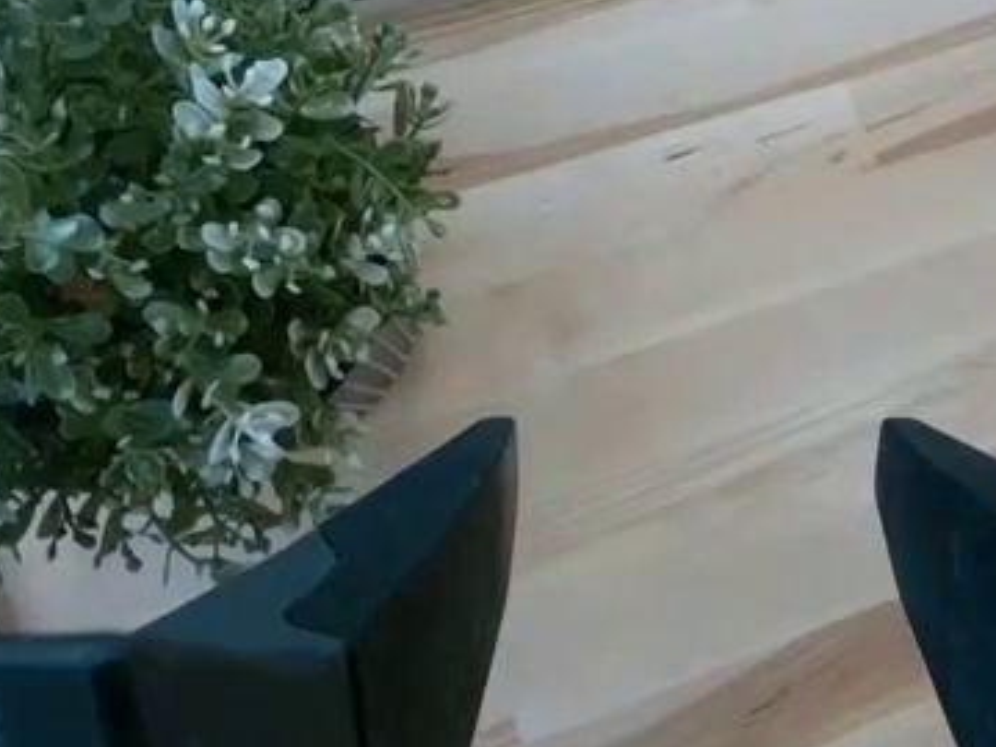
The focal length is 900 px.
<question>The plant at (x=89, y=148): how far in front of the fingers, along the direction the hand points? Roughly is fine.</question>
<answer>Still 6 centimeters.</answer>
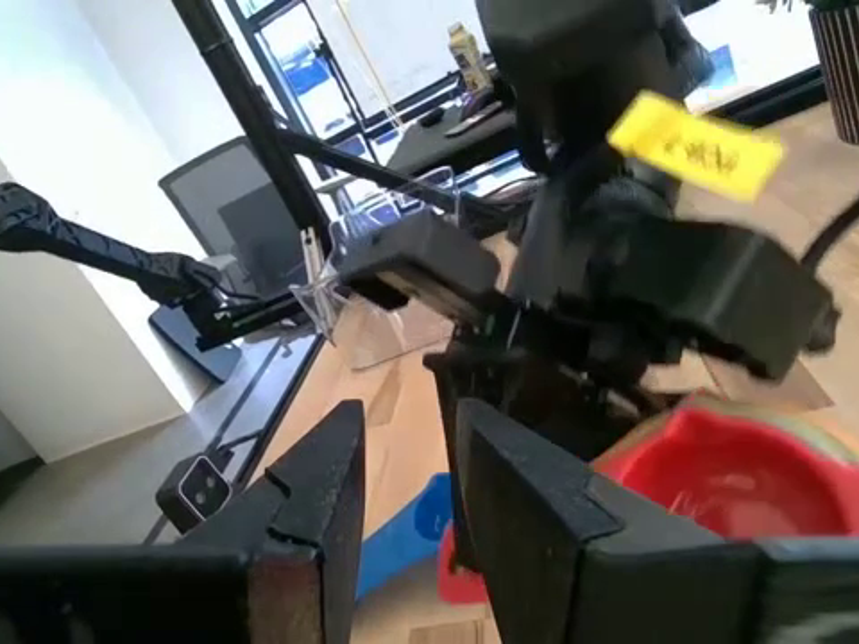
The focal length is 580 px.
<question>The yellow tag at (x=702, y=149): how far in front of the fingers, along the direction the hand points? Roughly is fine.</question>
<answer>Still 8 centimeters.</answer>
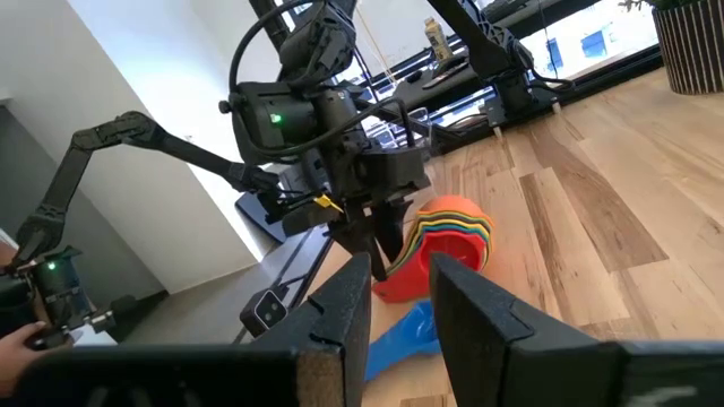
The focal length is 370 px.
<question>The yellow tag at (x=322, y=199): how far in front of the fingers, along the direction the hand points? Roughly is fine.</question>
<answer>Still 22 centimeters.</answer>
